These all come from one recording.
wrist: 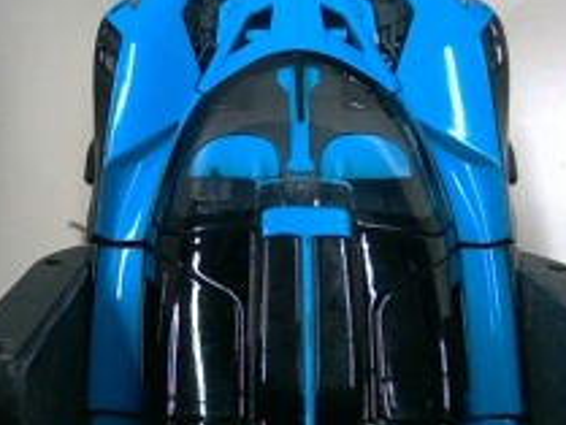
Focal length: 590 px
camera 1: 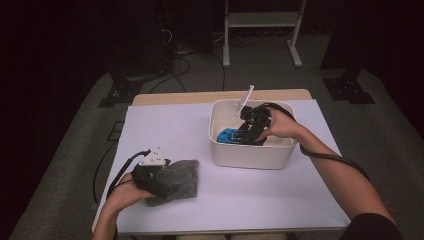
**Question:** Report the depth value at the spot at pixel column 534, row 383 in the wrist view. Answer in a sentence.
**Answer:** The range from the camera to the spot at pixel column 534, row 383 in the wrist view is 86 millimeters.

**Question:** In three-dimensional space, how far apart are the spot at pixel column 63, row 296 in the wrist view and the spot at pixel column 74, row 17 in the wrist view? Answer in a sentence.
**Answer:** The actual distance between the spot at pixel column 63, row 296 in the wrist view and the spot at pixel column 74, row 17 in the wrist view is close to 179 millimeters.

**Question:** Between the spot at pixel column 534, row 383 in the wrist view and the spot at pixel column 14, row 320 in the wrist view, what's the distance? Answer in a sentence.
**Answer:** The Euclidean distance from the spot at pixel column 534, row 383 in the wrist view to the spot at pixel column 14, row 320 in the wrist view measures 72 millimeters.

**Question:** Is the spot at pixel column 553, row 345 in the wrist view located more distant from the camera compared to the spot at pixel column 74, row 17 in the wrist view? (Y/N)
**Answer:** N

